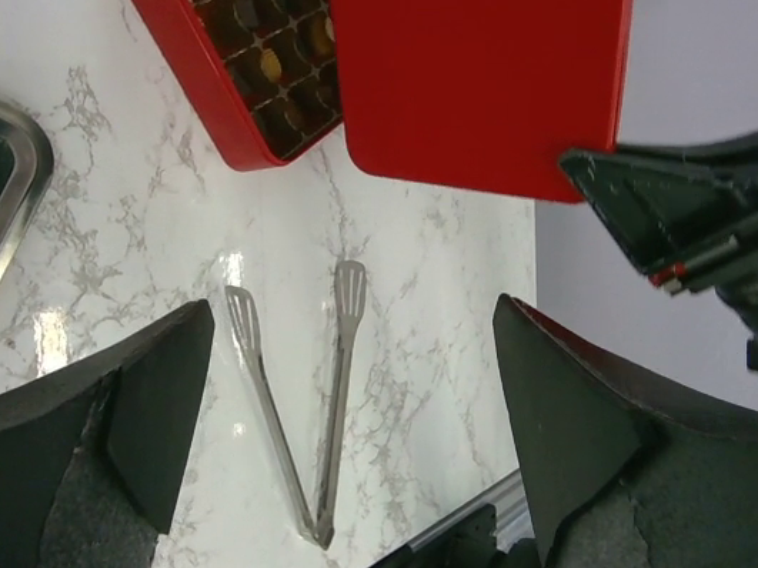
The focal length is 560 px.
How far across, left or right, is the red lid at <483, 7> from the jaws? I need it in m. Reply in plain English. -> The lateral move that lines the hand up with the red lid at <483, 7> is 0.073 metres right.
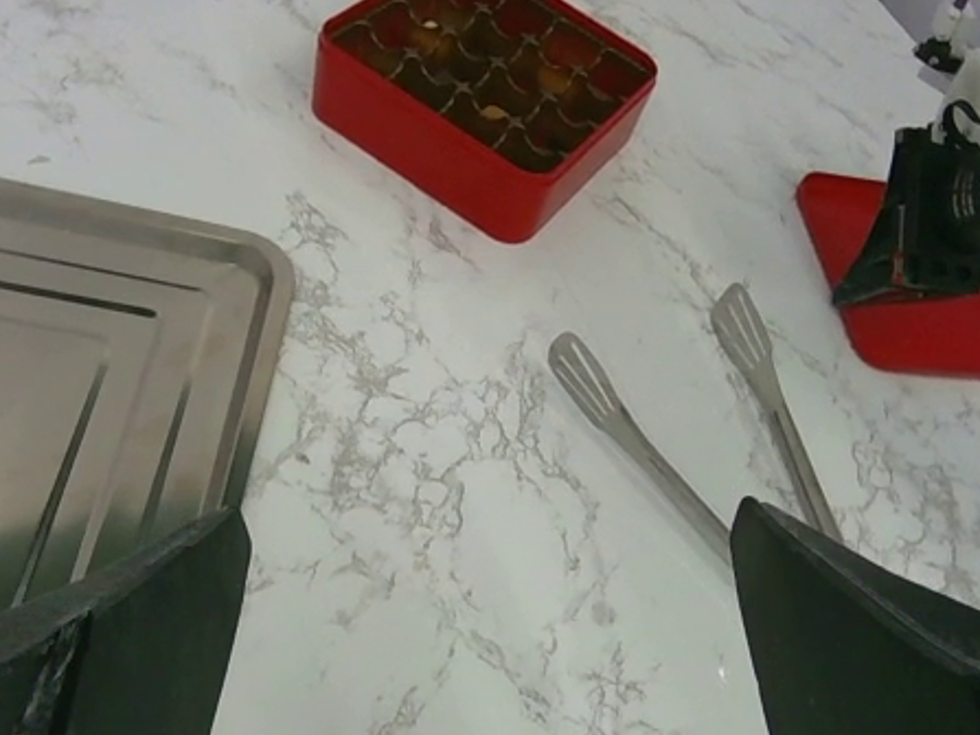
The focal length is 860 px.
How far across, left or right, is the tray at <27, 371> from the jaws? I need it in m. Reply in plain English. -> The lateral move that lines the hand up with the tray at <27, 371> is 0.238 metres left.
